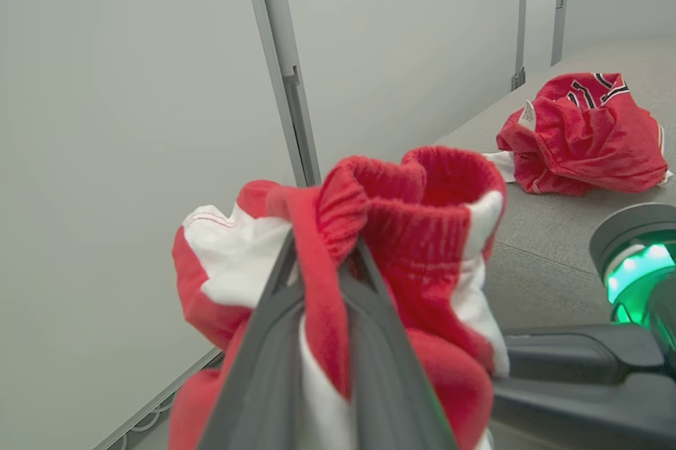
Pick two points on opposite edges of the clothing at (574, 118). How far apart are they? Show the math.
Physical size: about 14.9 cm
Edge pixels: (572, 73), (580, 195)
Apparent size = sqrt((580 - 572)^2 + (195 - 73)^2) = 122 px
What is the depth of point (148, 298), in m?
0.616
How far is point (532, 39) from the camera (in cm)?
145.7
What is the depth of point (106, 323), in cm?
57.7
